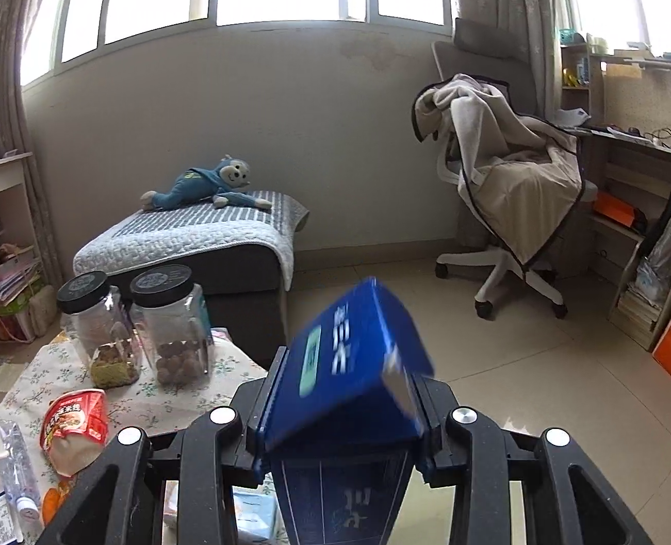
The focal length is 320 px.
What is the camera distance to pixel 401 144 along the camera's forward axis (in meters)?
1.219

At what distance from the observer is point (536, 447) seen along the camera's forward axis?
0.063 meters

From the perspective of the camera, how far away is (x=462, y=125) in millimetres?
772

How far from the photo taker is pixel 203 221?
711mm

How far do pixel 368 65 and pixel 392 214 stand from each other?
640mm

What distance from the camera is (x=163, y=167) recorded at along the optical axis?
106.2 cm

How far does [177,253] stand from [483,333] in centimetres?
87.8

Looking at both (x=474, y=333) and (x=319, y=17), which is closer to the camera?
(x=474, y=333)

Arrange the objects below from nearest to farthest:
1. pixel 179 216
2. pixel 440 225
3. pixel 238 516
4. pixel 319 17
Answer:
pixel 238 516 → pixel 179 216 → pixel 319 17 → pixel 440 225

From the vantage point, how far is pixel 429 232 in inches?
55.62

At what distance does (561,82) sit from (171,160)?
188.7 centimetres

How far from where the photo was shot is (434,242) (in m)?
1.424

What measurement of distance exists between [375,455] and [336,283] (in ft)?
3.799

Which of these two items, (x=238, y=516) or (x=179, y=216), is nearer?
(x=238, y=516)

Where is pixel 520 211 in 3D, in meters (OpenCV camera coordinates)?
(0.498, -0.169, 0.747)

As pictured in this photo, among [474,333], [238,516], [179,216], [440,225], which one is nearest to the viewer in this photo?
[238,516]

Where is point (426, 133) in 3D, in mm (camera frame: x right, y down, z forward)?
(326, -506, 1046)

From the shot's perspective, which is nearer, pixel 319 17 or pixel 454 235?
pixel 319 17

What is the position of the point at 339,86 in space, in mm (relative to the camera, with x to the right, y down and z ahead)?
(9, -715, 1078)

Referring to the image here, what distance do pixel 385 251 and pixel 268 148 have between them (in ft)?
2.169

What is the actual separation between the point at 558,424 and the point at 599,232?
45.87 inches

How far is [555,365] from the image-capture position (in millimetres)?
736

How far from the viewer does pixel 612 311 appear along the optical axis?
0.870m
